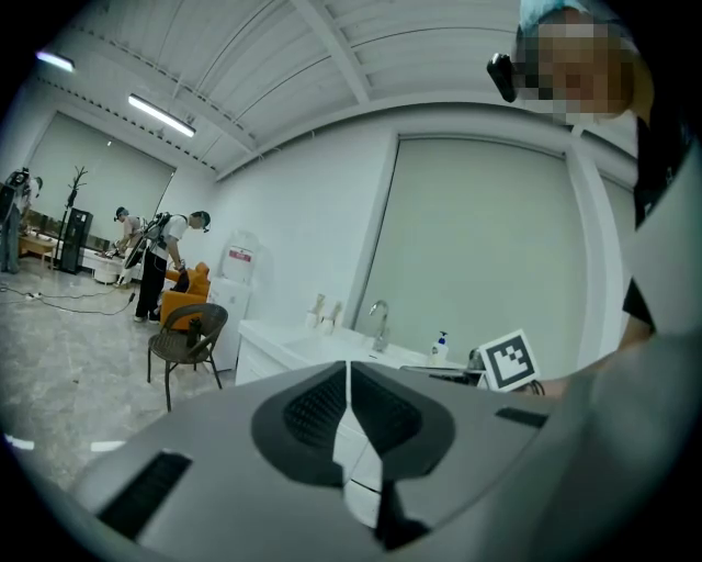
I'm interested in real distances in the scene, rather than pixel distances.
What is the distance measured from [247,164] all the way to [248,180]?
0.648m

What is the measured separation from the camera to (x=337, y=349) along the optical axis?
2.489ft

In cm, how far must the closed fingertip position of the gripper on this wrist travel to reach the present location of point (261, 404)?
7.2

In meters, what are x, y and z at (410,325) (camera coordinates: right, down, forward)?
(0.372, 0.279, 0.967)

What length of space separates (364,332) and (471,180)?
1.355 metres

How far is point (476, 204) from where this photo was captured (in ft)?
3.011

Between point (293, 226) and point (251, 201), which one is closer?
point (293, 226)

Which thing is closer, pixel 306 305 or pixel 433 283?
pixel 433 283

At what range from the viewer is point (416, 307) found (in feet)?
3.197

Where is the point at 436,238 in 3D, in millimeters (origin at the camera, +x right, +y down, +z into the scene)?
(564, -274, 1003)

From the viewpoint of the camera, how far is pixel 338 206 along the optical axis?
1.191 m

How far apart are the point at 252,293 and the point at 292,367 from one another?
1220 millimetres

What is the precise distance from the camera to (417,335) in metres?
0.938

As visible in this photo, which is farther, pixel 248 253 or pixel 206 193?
pixel 206 193

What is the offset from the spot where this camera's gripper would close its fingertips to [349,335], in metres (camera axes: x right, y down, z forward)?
(-0.014, 0.266, 0.820)

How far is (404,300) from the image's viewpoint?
3.335 feet

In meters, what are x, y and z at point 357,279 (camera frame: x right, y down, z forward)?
(0.042, -0.006, 1.050)

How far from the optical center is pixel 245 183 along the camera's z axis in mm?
2188

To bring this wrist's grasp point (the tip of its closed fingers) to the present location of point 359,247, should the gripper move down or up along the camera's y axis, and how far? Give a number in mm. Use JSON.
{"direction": "up", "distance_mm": 263}

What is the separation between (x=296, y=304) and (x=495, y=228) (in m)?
1.464

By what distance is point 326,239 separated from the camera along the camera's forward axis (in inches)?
46.17

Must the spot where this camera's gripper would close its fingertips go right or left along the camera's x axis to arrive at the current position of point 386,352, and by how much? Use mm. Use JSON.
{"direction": "right", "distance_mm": 179}

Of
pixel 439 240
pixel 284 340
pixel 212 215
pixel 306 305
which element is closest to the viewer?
pixel 284 340

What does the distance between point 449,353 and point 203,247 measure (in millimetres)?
3911

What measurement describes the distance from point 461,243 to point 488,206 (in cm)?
35.6

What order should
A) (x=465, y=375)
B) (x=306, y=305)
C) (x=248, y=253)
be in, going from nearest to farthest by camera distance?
1. (x=465, y=375)
2. (x=306, y=305)
3. (x=248, y=253)

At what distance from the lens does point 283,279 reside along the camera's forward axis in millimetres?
1288
